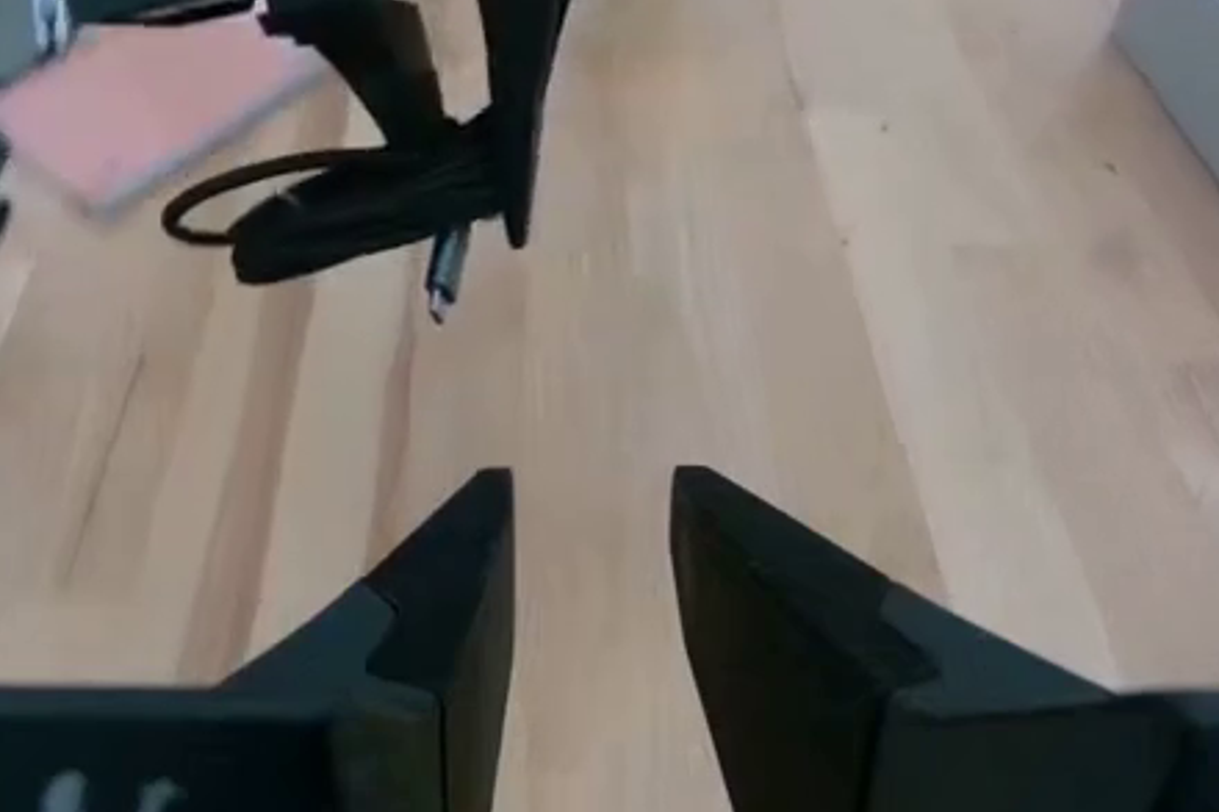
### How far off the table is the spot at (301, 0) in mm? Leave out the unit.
179

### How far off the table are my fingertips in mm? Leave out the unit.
191

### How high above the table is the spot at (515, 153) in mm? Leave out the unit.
141

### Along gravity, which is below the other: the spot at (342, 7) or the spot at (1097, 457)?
spot at (1097, 457)

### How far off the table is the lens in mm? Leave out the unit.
290

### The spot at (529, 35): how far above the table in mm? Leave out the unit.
166

